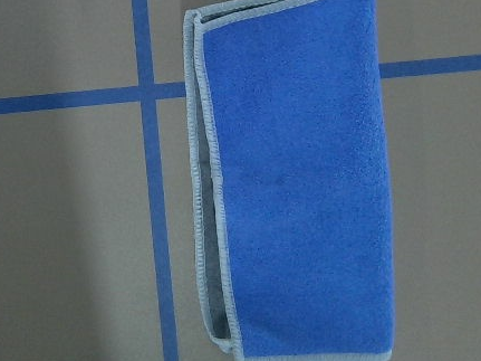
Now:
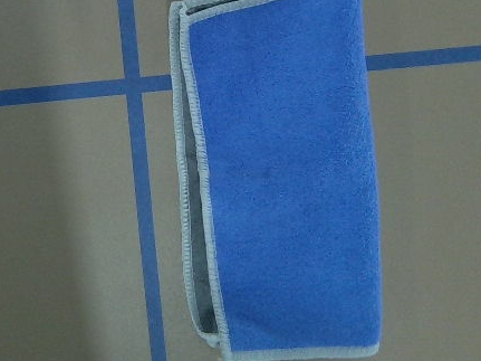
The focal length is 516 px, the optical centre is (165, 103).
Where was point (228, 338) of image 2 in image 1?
[241, 343]
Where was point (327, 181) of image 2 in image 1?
[340, 188]
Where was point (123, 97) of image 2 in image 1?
[137, 104]
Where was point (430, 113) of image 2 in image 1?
[443, 121]
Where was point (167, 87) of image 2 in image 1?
[181, 94]
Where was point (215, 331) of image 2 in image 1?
[228, 336]
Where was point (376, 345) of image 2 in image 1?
[389, 352]
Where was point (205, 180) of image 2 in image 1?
[219, 187]
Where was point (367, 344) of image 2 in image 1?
[380, 351]
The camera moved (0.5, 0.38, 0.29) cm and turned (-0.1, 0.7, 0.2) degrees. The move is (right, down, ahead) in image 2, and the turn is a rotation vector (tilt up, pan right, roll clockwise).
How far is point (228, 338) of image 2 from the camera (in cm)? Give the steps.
Match in image 1: (241, 343)
Lens distortion: small
Corrected for the turn = (241, 343) rotated by (0.1, -0.7, -0.2) degrees = (235, 341)
Disparity in x = 235 - 228 = 7 px, too small to triangulate
Depth ≈ 33.5 cm
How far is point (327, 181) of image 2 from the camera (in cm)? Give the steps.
Match in image 1: (340, 188)
Lens distortion: small
Corrected for the turn = (340, 188) rotated by (0.1, -0.7, -0.2) degrees = (333, 186)
Disparity in x = 333 - 327 = 6 px, too small to triangulate
Depth ≈ 32.9 cm
